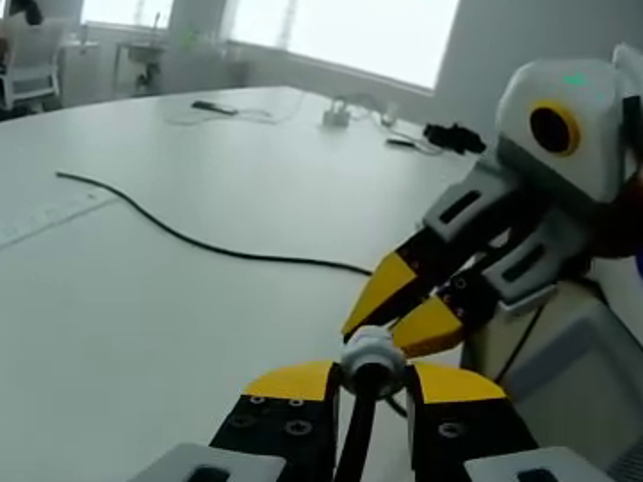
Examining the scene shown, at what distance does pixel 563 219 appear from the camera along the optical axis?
0.539ft

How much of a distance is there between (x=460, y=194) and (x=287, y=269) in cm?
36.1

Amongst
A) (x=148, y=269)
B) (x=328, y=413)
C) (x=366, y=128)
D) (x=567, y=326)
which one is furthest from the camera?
(x=366, y=128)

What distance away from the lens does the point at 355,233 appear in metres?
0.663

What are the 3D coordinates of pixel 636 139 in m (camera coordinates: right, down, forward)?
(0.144, -0.043, 0.124)

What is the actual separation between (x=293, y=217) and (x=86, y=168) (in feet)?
1.443

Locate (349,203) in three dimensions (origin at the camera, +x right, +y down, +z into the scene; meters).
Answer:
(0.059, -0.078, 0.779)

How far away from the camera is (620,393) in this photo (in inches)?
8.48

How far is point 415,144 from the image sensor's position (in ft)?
4.629

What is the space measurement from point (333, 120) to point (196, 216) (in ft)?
3.184

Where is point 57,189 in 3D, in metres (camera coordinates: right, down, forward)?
(-0.479, -0.074, 0.553)

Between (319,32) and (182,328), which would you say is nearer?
(182,328)

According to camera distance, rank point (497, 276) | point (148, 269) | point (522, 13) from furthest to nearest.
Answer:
point (522, 13)
point (148, 269)
point (497, 276)

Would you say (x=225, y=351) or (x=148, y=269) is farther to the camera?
(x=148, y=269)

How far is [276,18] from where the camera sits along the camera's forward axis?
8.160ft

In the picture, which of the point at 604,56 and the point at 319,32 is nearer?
the point at 604,56

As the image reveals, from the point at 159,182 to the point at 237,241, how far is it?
0.240 meters

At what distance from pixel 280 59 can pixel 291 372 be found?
2.827m

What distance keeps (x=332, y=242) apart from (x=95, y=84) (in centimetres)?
357.7

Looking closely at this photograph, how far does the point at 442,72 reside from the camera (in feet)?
6.906

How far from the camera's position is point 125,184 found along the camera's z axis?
2.078ft

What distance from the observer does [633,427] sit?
0.186 m

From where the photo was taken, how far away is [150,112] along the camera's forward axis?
1.068 m
